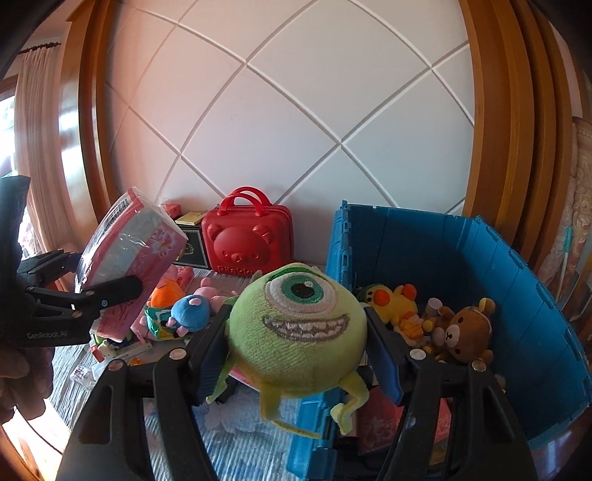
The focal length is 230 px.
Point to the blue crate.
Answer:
[500, 266]

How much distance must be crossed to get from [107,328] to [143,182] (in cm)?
98.0

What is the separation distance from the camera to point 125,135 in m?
0.738

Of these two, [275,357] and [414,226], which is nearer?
[275,357]

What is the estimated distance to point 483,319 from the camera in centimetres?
33.5

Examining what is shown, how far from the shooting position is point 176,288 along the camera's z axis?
62.1 cm

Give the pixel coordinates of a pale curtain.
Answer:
[33, 122]

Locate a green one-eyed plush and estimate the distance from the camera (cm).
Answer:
[300, 326], 8.5 cm

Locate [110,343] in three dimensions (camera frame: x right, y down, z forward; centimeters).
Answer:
(-49.6, 24.9, 42.2)

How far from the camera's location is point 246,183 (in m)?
0.777

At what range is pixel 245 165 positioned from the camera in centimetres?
74.3

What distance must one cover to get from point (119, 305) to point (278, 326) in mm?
142

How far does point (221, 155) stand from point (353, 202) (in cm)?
49.3

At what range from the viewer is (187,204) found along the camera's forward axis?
86.5 centimetres

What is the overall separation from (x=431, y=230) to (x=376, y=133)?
1.109 ft

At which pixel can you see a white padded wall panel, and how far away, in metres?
(296,111), 0.621 metres

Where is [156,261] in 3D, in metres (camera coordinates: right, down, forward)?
(-0.108, 0.008, 0.153)

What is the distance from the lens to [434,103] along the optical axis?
1.661ft

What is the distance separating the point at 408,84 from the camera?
499mm

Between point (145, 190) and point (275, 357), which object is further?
point (145, 190)

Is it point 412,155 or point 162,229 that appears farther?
point 412,155
